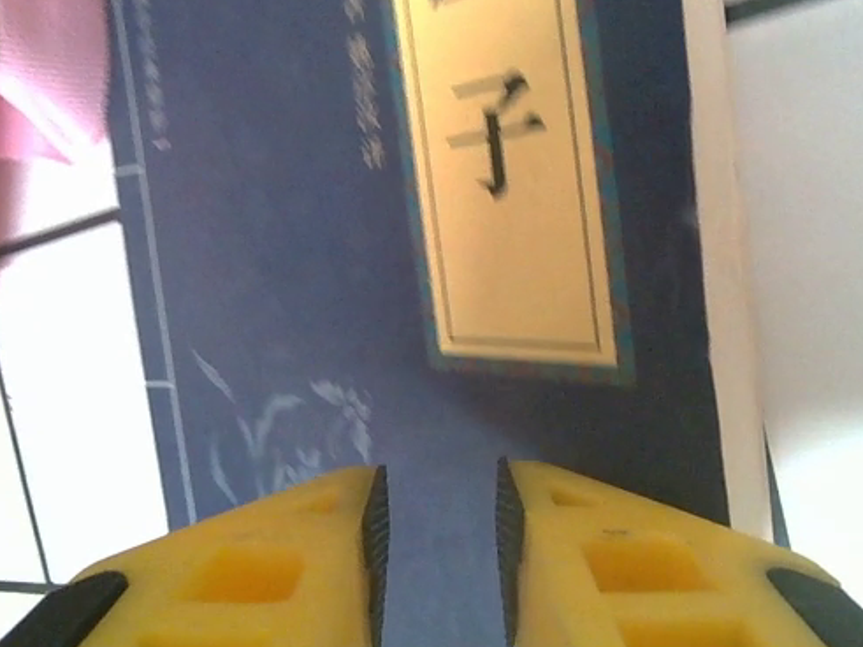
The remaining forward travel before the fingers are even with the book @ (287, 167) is 2.6in.
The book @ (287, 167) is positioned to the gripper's left.
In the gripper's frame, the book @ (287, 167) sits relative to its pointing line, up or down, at 0.9in up.
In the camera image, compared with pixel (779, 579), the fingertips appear higher.
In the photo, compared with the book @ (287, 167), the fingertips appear lower.
